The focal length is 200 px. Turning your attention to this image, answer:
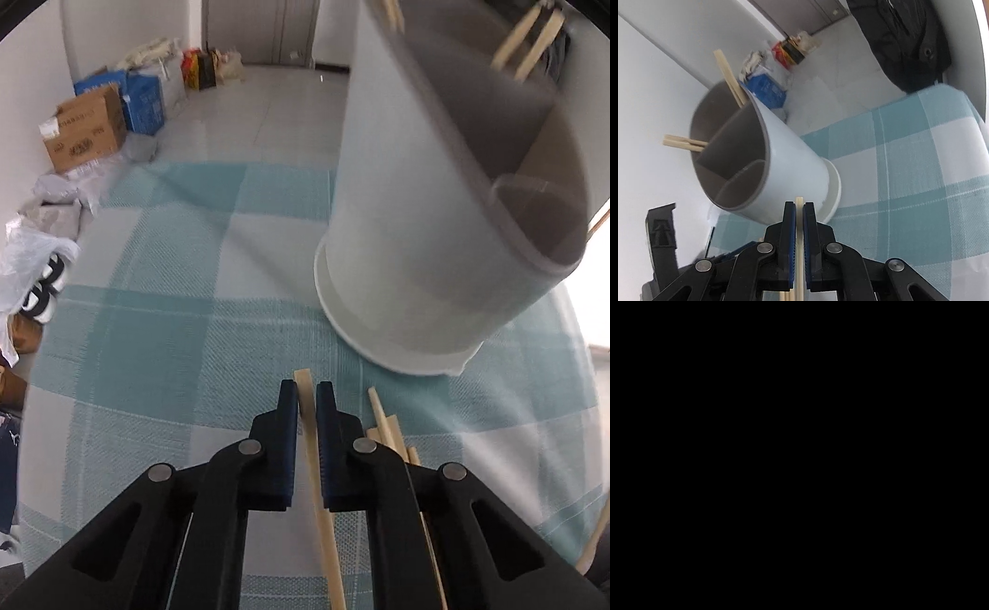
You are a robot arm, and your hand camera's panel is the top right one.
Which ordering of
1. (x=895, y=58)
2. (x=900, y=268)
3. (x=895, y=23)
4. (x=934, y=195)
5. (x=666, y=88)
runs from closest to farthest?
(x=900, y=268)
(x=934, y=195)
(x=895, y=23)
(x=895, y=58)
(x=666, y=88)

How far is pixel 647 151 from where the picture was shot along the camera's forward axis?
0.833 meters

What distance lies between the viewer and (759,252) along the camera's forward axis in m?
0.074

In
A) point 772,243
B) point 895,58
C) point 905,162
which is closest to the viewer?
point 772,243

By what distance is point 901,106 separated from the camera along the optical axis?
24.1cm

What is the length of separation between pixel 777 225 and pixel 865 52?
53.43 inches

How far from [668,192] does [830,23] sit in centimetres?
233.5

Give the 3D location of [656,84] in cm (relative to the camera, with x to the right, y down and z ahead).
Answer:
(-89.8, -41.6, 93.0)

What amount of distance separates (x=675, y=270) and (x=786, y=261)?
0.439 ft

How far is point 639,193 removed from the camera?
0.740m

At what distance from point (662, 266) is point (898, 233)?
0.216 metres

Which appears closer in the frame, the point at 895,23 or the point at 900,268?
the point at 900,268

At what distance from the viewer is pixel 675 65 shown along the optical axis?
105.9 cm

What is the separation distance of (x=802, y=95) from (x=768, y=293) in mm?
1309

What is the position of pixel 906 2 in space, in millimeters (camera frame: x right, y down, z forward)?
(172, -247, 230)

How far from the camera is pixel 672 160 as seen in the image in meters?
0.942

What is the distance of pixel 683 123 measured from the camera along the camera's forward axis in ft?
3.434

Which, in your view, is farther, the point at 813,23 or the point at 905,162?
the point at 813,23

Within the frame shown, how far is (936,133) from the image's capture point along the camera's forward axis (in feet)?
0.614

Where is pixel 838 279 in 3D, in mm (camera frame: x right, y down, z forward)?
(14, 48, 63)

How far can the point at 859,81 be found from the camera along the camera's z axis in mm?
1051

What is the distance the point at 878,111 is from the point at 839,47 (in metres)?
1.466

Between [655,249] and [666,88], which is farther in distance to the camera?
[666,88]
